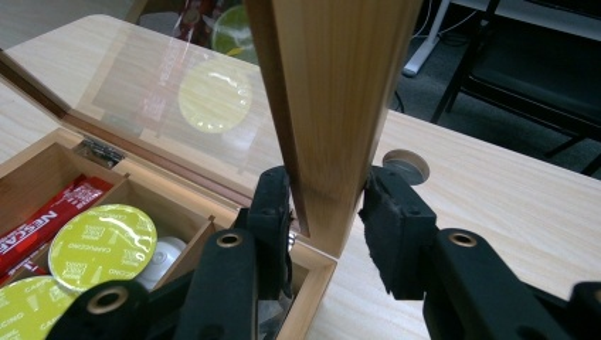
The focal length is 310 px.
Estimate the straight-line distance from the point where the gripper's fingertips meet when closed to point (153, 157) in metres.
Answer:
0.144

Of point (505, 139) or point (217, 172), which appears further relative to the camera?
point (505, 139)

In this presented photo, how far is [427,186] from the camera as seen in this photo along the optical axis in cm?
31.1

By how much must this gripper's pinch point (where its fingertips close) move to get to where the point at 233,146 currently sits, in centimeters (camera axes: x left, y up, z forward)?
(4.9, 2.1, 7.6)

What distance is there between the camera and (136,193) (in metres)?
0.210

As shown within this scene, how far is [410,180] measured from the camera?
12.64 inches

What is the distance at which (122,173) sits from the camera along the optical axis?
20.7 cm

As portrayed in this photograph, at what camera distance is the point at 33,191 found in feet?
0.721

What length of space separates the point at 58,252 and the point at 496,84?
100.2 cm

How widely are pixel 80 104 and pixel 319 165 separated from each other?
0.214m

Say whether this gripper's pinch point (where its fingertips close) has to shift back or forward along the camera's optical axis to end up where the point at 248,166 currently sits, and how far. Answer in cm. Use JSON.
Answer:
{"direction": "forward", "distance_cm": 7.7}

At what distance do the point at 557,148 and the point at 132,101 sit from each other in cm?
149.4

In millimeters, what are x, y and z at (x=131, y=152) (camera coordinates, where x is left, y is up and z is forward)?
(117, 12, 213)

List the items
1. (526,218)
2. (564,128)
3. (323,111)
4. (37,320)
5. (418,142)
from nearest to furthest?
(323,111)
(37,320)
(526,218)
(418,142)
(564,128)

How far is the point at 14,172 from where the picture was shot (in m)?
0.205

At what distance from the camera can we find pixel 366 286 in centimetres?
24.2

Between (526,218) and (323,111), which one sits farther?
(526,218)

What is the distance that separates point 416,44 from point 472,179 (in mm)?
1673

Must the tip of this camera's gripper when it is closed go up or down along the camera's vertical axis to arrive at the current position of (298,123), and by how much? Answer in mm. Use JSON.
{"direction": "up", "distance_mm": 17}

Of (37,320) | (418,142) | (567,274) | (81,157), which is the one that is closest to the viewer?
(37,320)

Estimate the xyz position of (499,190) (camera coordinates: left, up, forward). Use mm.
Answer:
(-203, -21, 312)

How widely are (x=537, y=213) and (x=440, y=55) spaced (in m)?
1.666

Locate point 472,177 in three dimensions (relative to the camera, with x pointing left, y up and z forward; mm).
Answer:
(-181, -9, 321)

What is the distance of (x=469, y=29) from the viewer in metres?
1.816

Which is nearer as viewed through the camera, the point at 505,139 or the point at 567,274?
the point at 567,274

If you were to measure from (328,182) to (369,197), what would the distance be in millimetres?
14

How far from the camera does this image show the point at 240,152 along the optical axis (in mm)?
188
